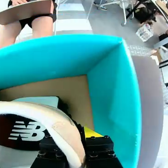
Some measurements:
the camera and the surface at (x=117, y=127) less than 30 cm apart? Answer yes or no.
yes
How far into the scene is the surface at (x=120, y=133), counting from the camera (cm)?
11.2 cm
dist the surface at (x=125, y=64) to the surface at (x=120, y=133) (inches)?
3.5 in
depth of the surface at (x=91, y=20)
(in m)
1.195 m
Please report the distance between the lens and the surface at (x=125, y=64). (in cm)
9.2 cm
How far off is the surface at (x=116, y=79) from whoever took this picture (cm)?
11.2 cm
